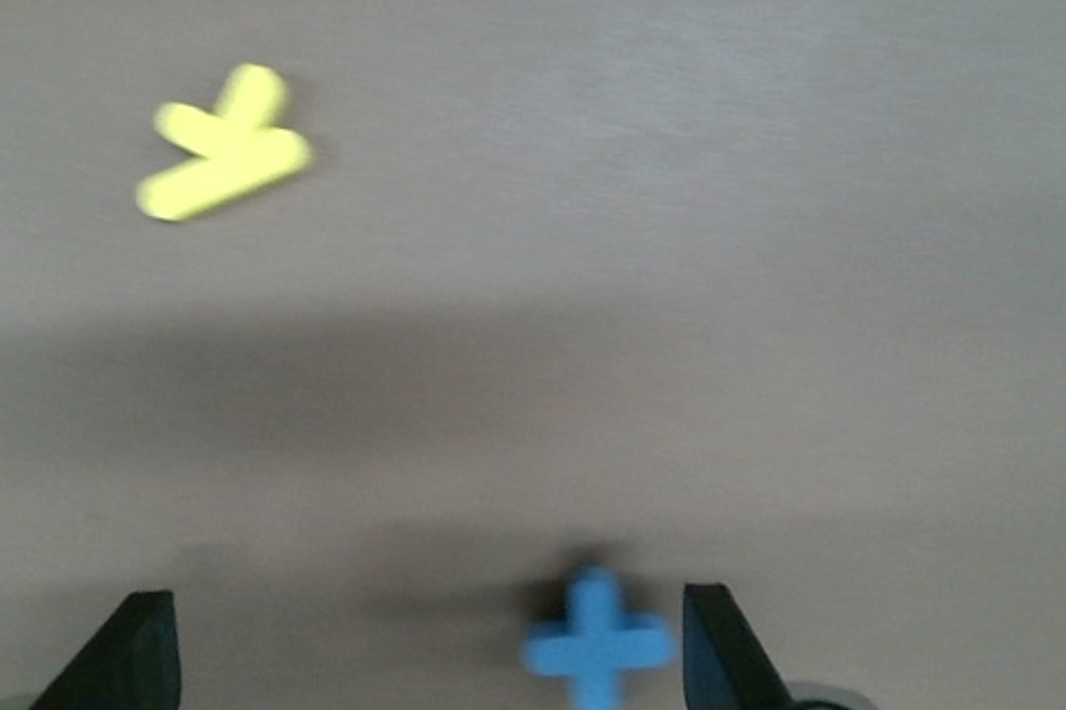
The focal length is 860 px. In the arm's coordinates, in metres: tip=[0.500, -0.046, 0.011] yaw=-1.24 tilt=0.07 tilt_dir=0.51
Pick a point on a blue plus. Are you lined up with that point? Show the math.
Blue plus: at (604, 642)
Going straight down, the gripper lands at: (437, 576)
Offset right in the picture ≈ 0.035 m
Offset up in the picture ≈ -0.012 m
Picture right, in the arm's axes = (cos(yaw), sin(yaw)) = (cos(-1.24), sin(-1.24)) = (0.325, -0.946)
Picture up, in the arm's axes = (-sin(yaw), cos(yaw)) = (0.946, 0.325)
Move = offset right * picture right + offset up * picture up = 0.035 * (0.325, -0.946) + (-0.012) * (0.946, 0.325) = (0.000, -0.037) m
Goal = tip + move = (0.500, -0.046) + (0.000, -0.037) = (0.500, -0.083) m
Distance to move = sqrt(0.000^2 + (-0.037)^2) = 0.037 m
Lined up (within 0.02 m)? 0.037 >= 0.02, so no
